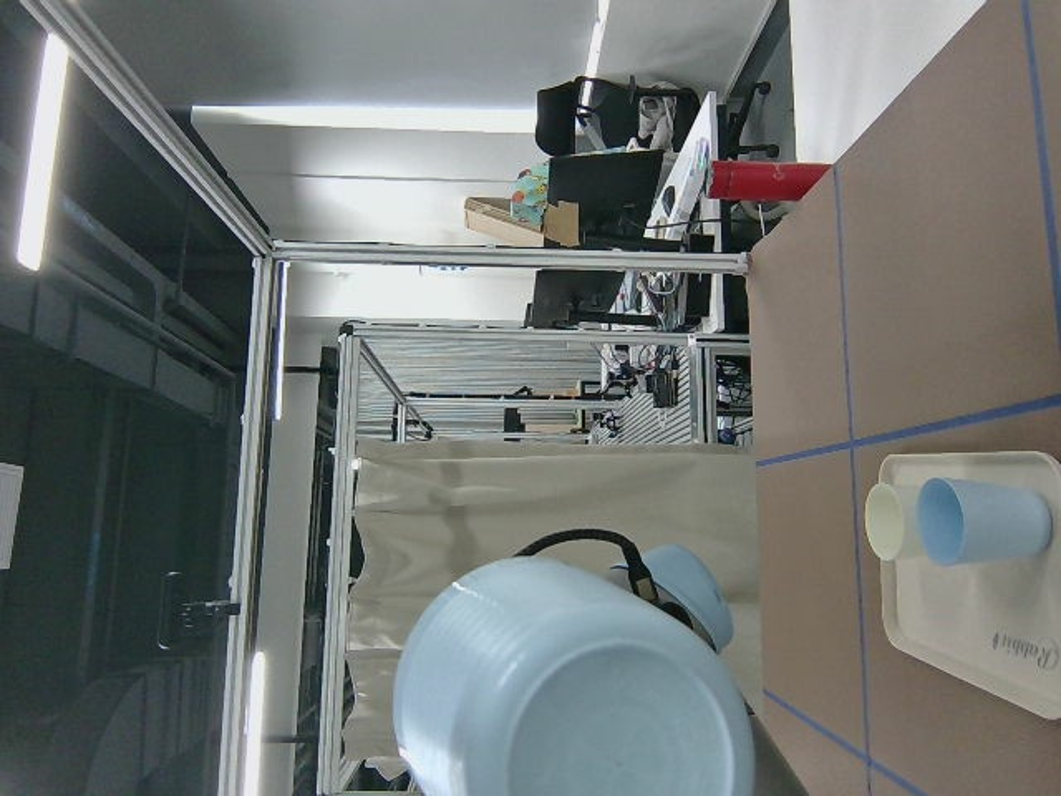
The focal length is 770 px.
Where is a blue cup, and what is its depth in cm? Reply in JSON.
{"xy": [970, 521], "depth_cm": 62.7}
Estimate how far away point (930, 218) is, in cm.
83.8
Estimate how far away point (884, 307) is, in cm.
94.1
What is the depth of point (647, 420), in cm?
257.7
